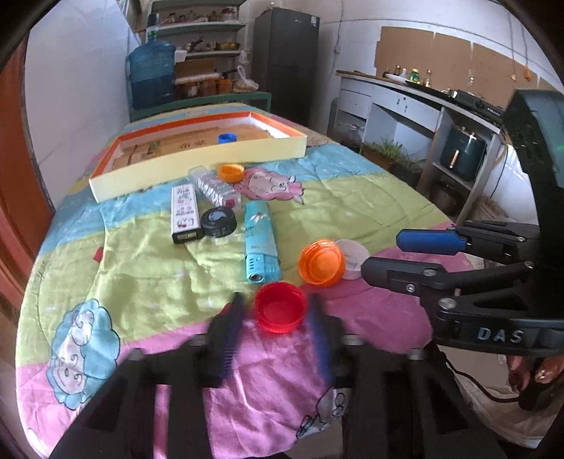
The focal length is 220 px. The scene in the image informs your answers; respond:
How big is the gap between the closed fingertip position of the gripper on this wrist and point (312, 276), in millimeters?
28

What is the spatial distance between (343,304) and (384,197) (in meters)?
0.171

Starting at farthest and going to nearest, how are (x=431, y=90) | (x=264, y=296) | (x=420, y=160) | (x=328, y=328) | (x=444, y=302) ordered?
(x=420, y=160) > (x=431, y=90) > (x=264, y=296) > (x=328, y=328) > (x=444, y=302)

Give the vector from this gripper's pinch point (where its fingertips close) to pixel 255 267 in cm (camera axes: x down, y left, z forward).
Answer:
(-1.9, 1.4, 0.9)

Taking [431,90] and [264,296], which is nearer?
[264,296]

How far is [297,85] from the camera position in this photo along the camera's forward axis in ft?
6.184

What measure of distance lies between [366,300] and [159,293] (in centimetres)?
13.9

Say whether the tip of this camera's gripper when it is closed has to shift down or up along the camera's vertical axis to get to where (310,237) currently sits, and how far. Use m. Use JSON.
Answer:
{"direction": "up", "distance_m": 0.038}

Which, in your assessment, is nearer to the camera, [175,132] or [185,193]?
[185,193]

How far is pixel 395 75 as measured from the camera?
120.2 centimetres

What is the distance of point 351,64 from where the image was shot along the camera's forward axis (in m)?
1.563

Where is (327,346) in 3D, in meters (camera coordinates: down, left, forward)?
(0.041, -0.020, 0.078)

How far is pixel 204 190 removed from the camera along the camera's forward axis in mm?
199

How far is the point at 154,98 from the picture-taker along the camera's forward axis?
2.705 feet

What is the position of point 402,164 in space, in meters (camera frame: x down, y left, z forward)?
(-0.487, -0.775, 1.131)

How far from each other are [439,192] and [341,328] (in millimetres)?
1351

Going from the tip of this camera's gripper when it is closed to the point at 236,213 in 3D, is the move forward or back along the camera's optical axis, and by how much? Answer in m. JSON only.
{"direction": "forward", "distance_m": 0.064}

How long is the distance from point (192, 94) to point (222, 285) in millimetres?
1244

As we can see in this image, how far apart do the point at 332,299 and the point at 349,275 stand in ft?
0.074

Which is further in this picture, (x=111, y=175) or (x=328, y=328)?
(x=111, y=175)

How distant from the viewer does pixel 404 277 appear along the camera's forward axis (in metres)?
0.104

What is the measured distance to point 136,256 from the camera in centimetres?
14.7

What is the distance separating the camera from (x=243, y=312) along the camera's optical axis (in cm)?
10.6

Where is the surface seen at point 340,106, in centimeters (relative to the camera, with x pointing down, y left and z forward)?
(-103.5, -47.6, 137.4)

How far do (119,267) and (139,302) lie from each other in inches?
1.59

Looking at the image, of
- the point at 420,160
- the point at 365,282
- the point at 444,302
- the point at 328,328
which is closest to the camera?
the point at 444,302

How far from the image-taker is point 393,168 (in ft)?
3.909
